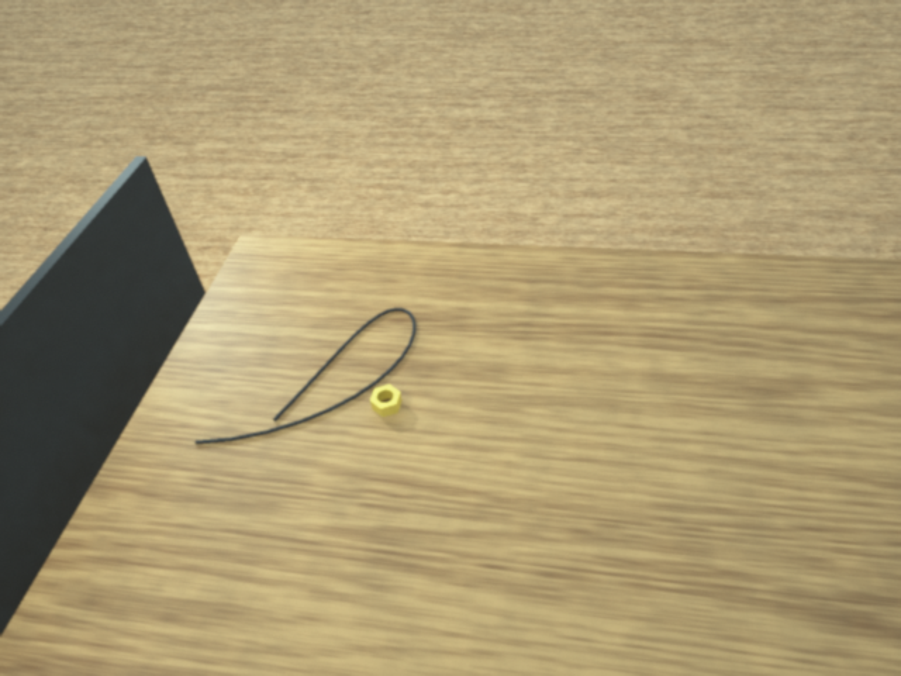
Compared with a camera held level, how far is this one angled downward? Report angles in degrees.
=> about 45°
